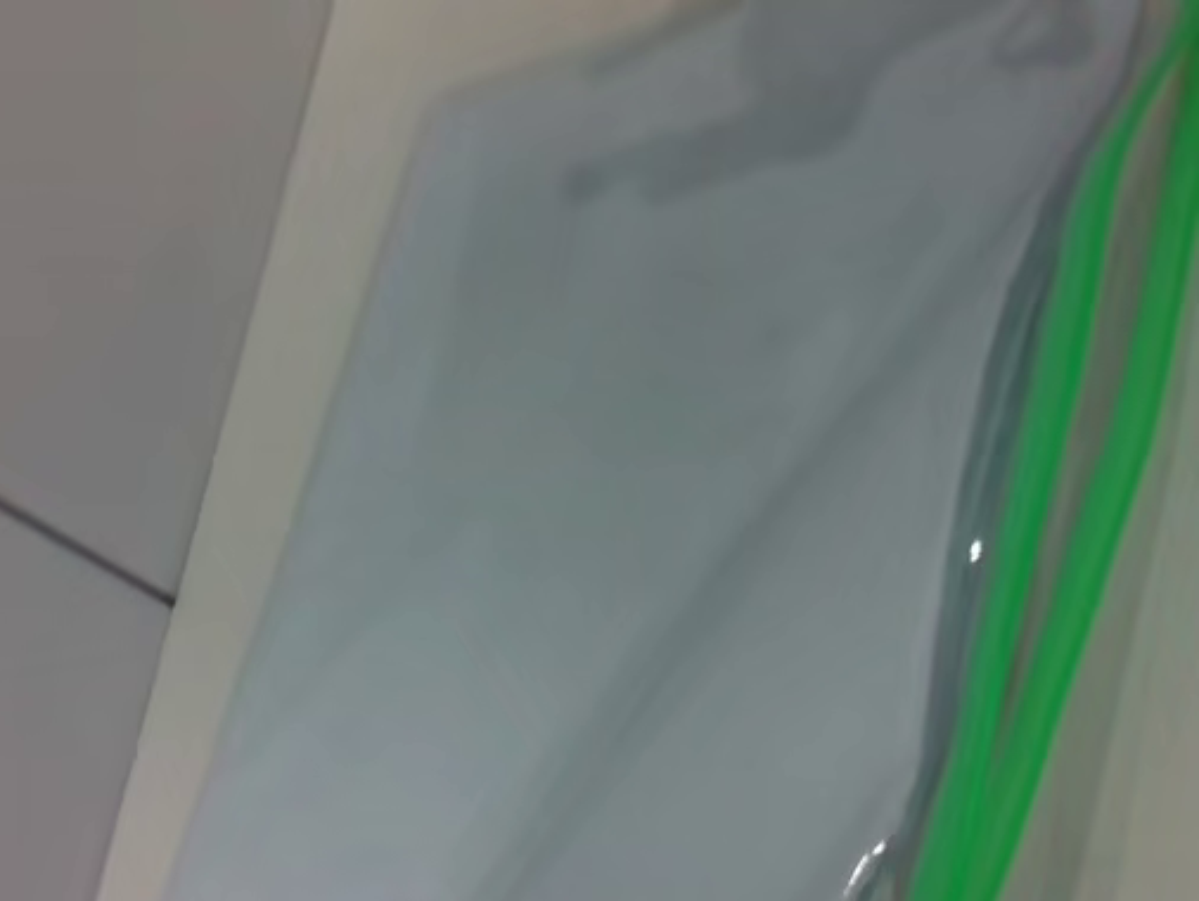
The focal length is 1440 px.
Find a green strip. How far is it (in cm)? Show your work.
Location: (979, 816)
Edge pixels: (994, 564), (1102, 590)
Span in pixels = √((1102 − 994)² + (590 − 564)²) = 111 px
True span ≈ 2.1 cm
Distance = focal length × true span ÷ span in pixels = 1440 × 2.1 ÷ 111 = 27.2 cm
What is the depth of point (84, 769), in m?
0.43
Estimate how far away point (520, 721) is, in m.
0.35
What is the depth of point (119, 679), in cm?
44.5
